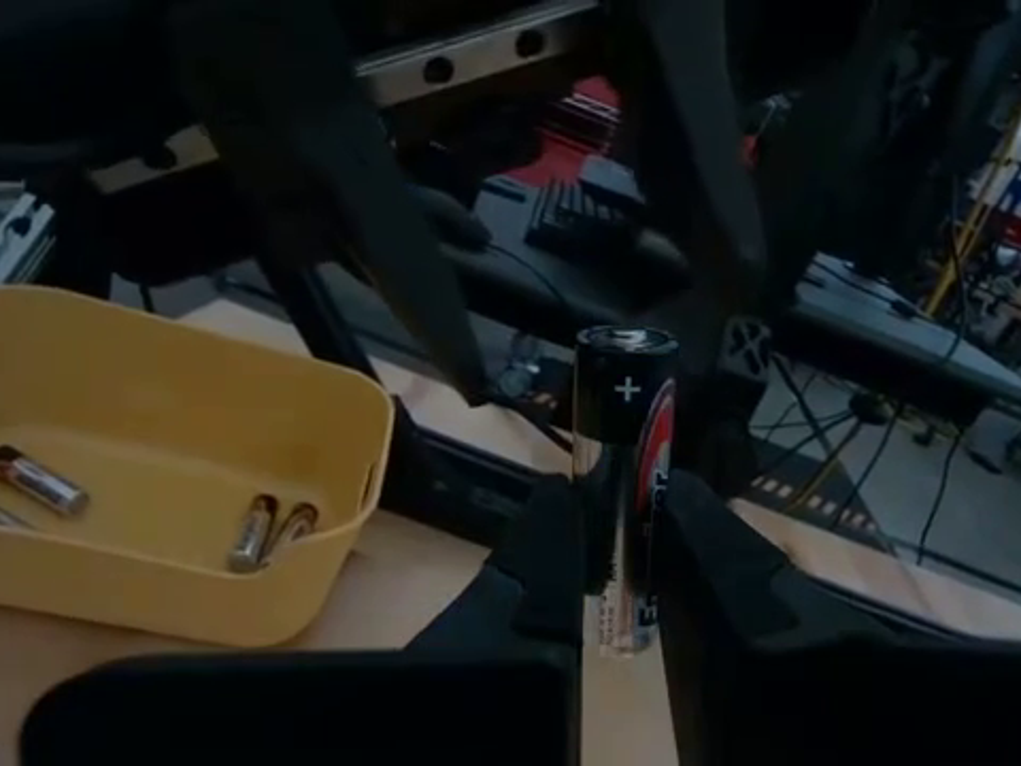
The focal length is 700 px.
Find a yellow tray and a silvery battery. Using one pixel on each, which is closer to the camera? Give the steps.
Yellow tray: at (183, 418), depth: about 38.4 cm
Silvery battery: at (624, 354), depth: about 9.3 cm
Depths: 9.3 < 38.4
Answer: silvery battery
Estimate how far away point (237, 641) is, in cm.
29.2
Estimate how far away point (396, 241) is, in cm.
11.2
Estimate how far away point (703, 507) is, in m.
0.091
